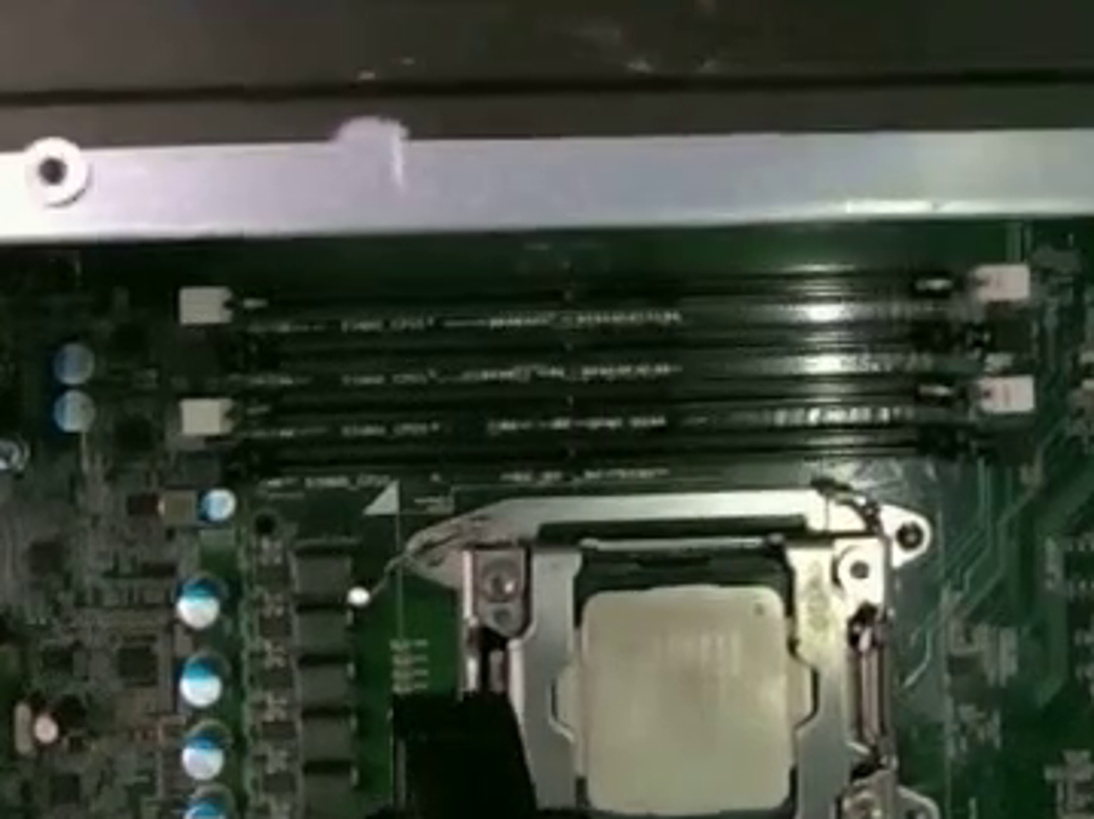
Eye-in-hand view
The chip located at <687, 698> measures 4 centimetres across.
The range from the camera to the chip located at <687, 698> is 23 centimetres.
